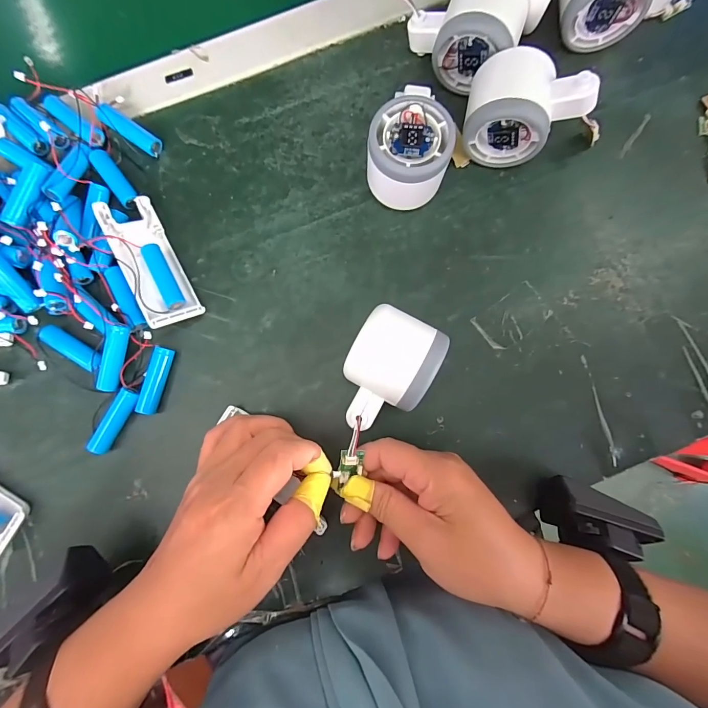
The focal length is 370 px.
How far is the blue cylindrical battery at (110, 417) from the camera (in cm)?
27.4
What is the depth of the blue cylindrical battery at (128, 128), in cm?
29.3
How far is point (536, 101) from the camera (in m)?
0.247
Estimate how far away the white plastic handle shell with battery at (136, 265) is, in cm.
28.2
